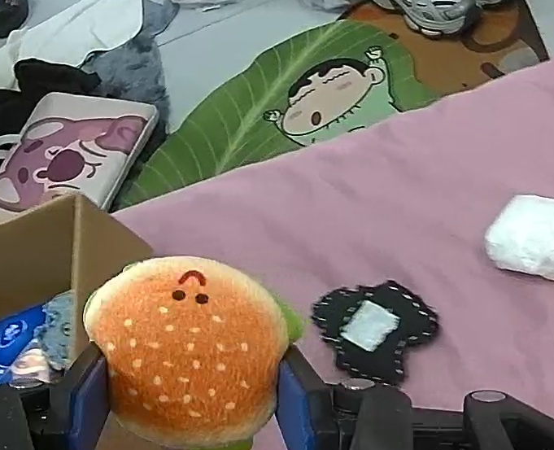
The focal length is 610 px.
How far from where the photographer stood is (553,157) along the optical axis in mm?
336

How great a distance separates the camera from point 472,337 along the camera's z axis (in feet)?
1.00

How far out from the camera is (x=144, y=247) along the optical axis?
14.44 inches

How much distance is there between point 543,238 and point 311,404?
0.756 feet

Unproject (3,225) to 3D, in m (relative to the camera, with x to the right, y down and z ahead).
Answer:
(-0.163, 0.001, 0.339)

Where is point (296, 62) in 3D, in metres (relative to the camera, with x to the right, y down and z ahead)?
(0.041, -0.307, 1.128)

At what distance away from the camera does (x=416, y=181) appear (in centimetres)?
36.5

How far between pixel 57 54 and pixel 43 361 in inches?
49.94

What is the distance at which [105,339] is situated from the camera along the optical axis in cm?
12.2

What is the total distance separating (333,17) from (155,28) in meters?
0.45

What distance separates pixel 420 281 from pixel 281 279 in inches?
3.30

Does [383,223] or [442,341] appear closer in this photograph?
[442,341]

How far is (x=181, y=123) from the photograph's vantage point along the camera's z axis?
1156 millimetres

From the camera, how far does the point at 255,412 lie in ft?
0.40

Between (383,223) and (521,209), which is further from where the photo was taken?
(383,223)

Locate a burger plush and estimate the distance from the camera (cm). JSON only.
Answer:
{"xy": [188, 353], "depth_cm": 11.8}

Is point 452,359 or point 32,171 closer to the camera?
point 452,359

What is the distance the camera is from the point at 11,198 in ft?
3.39
